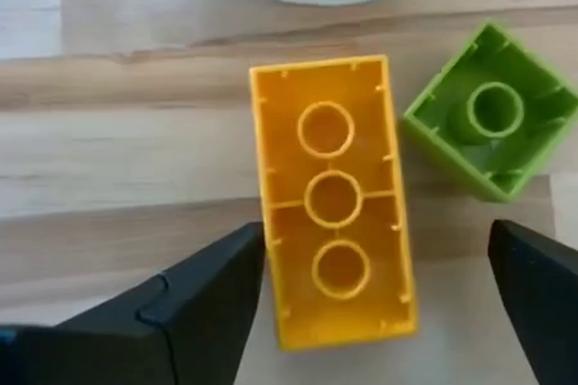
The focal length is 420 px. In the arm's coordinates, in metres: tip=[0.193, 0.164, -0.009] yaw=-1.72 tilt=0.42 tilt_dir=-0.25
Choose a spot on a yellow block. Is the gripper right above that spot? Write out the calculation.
Yellow block: at (333, 200)
Going straight down, the gripper lands at: (381, 236)
Gap right in the picture ~ -0.013 m
Gap up in the picture ~ 0.009 m
Picture right, in the arm's axes = (cos(yaw), sin(yaw)) = (cos(-1.72), sin(-1.72)) = (-0.149, -0.989)
Picture up, in the arm's axes = (-sin(yaw), cos(yaw)) = (0.989, -0.149)
Move = gap right * picture right + gap up * picture up = -0.013 * (-0.149, -0.989) + 0.009 * (0.989, -0.149) = (0.011, 0.012) m
New position = tip + move = (0.193, 0.164) + (0.011, 0.012) = (0.204, 0.176) m
Length of the move = sqrt(0.011**2 + 0.012**2) = 0.016 m
Lined up (within 0.02 m)? 0.016 < 0.02, so yes
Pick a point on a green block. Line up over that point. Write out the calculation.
Green block: at (493, 126)
Going straight down, the gripper lands at: (381, 236)
Gap right in the picture ~ 0.028 m
Gap up in the picture ~ 0.028 m
Picture right, in the arm's axes = (cos(yaw), sin(yaw)) = (cos(-1.72), sin(-1.72)) = (-0.149, -0.989)
Picture up, in the arm's axes = (-sin(yaw), cos(yaw)) = (0.989, -0.149)
Move = gap right * picture right + gap up * picture up = 0.028 * (-0.149, -0.989) + 0.028 * (0.989, -0.149) = (0.024, -0.032) m
New position = tip + move = (0.193, 0.164) + (0.024, -0.032) = (0.217, 0.132) m
Length of the move = sqrt(0.024**2 + (-0.032)**2) = 0.040 m
Lined up before the move (within 0.02 m)? 0.040 >= 0.02, so no
